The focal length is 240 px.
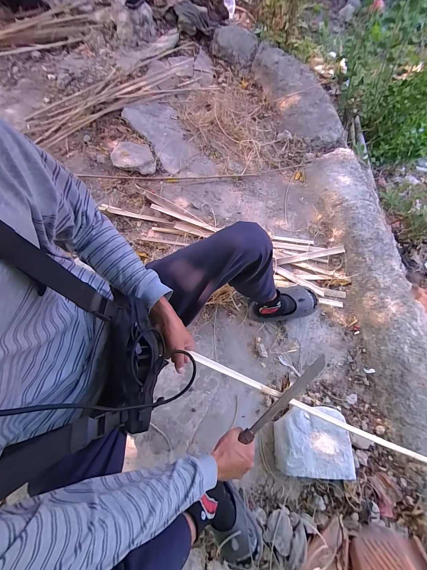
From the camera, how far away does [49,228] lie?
0.38m

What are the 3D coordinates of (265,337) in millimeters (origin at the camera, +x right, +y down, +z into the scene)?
(214, 220, 1006)

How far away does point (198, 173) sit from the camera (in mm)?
1289

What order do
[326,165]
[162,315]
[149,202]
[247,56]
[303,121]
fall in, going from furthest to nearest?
[247,56] > [303,121] > [326,165] > [149,202] > [162,315]

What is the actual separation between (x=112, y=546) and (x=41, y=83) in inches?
89.19

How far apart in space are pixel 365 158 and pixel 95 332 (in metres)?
1.82

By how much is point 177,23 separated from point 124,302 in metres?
2.13

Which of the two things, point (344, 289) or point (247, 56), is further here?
point (247, 56)

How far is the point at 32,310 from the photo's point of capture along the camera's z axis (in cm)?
31.7

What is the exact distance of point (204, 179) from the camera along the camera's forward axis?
4.187 ft

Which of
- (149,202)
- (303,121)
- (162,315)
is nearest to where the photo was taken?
(162,315)

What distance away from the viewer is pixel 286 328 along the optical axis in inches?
39.98

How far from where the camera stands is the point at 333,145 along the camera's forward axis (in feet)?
4.67

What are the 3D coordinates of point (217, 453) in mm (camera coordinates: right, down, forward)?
(9, 391, 564)

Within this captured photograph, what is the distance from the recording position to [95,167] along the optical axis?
1.27 meters

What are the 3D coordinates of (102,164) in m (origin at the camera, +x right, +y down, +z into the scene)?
(-0.577, -0.629, 1.261)

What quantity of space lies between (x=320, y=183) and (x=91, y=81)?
61.07 inches

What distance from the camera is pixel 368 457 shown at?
85.1 cm

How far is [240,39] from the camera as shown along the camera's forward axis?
1.63m

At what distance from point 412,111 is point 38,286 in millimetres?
2396

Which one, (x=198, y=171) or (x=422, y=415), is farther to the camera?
(x=198, y=171)

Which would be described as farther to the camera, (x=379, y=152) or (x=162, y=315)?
(x=379, y=152)

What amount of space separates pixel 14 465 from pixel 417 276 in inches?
82.65
